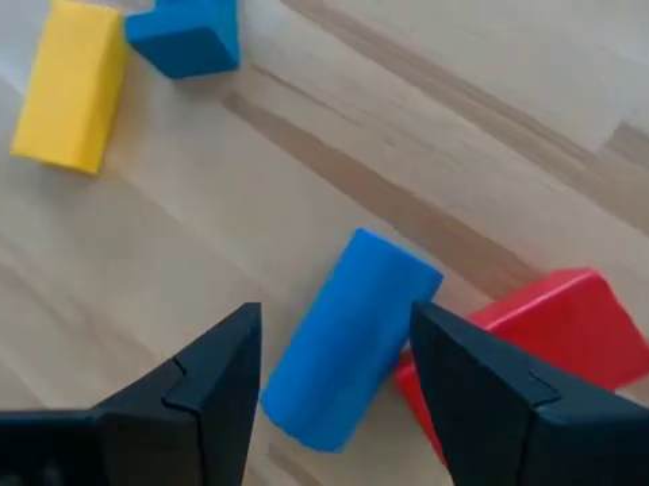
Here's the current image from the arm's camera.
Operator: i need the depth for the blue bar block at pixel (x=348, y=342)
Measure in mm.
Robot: 126 millimetres
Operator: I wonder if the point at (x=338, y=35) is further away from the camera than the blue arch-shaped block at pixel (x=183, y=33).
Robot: Yes
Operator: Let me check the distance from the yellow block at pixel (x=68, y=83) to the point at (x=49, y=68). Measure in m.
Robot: 0.011 metres
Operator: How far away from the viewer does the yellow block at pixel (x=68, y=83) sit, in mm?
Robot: 156 millimetres
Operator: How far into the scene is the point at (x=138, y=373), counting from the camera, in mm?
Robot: 163 millimetres
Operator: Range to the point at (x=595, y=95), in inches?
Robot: 5.8 inches
